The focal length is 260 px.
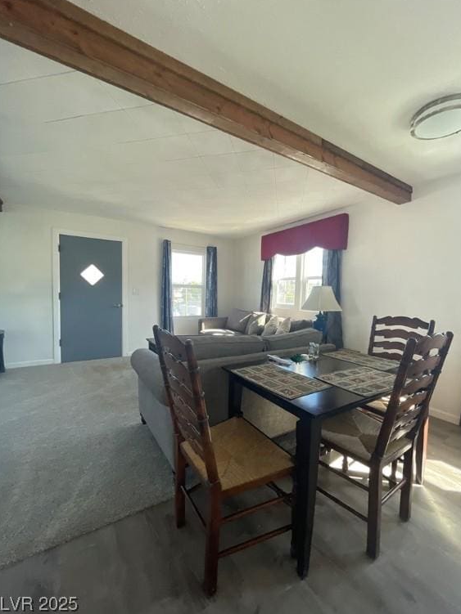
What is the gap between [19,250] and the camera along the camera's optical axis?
12.4 ft

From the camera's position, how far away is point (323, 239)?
375cm

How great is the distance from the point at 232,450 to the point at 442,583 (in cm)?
103

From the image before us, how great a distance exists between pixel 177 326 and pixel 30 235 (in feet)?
9.11

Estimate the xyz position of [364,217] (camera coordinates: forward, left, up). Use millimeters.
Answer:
(3345, -1727, 1156)

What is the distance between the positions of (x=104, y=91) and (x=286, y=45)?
3.49ft

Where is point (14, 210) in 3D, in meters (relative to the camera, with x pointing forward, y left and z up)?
(3.74, 3.09, 1.38)

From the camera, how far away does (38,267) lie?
3.92 meters

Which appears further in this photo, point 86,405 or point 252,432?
point 86,405

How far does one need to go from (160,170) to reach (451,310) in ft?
10.4

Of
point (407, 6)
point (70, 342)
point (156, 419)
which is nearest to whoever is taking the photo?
point (407, 6)

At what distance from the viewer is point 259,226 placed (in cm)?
467

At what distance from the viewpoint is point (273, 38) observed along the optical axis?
1.20m

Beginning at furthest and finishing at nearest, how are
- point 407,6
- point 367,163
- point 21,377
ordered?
point 21,377
point 367,163
point 407,6

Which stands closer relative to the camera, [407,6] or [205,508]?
[407,6]

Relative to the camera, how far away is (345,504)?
1.36m

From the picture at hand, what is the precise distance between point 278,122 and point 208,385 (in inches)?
72.0

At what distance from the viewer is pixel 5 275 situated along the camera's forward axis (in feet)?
12.2

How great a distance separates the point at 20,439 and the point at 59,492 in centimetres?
85

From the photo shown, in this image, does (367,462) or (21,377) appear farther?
(21,377)

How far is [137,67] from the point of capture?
1.26 meters

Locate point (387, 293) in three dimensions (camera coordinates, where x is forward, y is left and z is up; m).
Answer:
(3.12, -1.89, 0.16)

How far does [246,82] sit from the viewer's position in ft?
4.84
